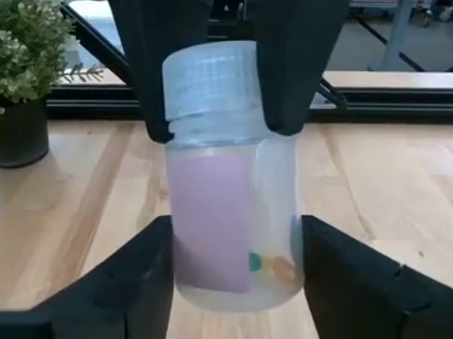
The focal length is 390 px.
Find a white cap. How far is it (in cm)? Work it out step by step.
Location: (209, 70)
Opposite edges: (163, 84), (257, 74)
Size in pixels = sqrt((257 - 163)^2 + (84 - 74)^2) = 95 px
Actual size ≈ 2.3 cm
Distance from the camera = focal length * actual size / size in pixels = 390 * 2.3 / 95 = 9.4 cm
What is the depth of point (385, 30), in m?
3.751
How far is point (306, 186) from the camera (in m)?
0.391
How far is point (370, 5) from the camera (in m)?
3.992
